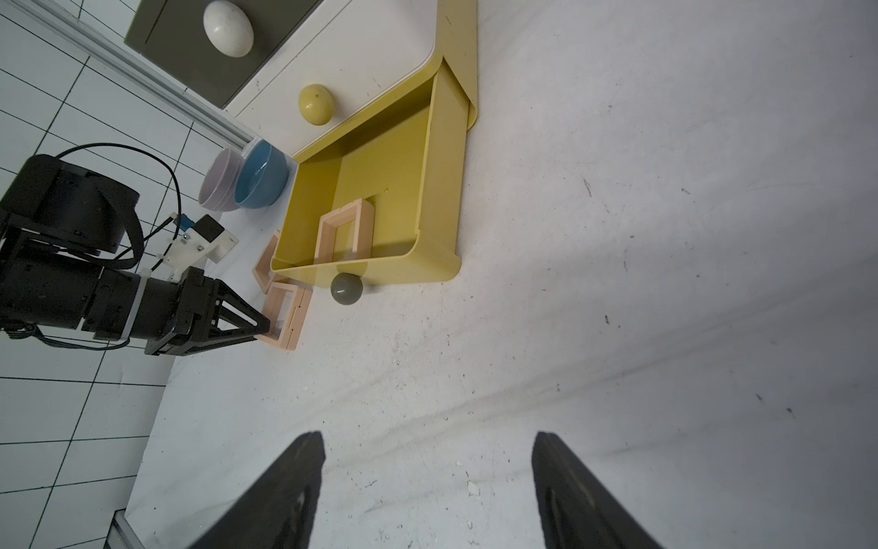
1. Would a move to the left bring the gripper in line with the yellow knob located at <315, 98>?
yes
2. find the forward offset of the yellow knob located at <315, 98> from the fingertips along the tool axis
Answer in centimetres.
Close to 21.8 centimetres.
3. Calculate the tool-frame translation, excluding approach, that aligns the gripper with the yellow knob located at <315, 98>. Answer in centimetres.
Move the gripper 9.3 centimetres to the left and 9.6 centimetres up.
